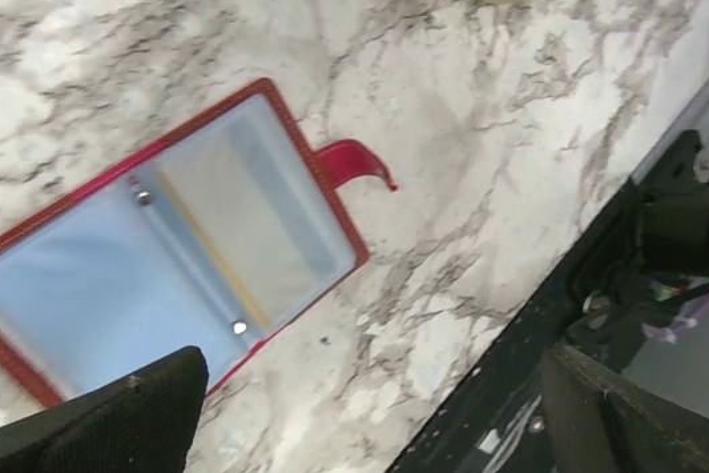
what depth is the card holder at pixel x=193, y=248 at
Its depth is about 248 millimeters.
The gripper must shift which way to line up with the card holder at pixel x=193, y=248, left or right?
Easy: left.
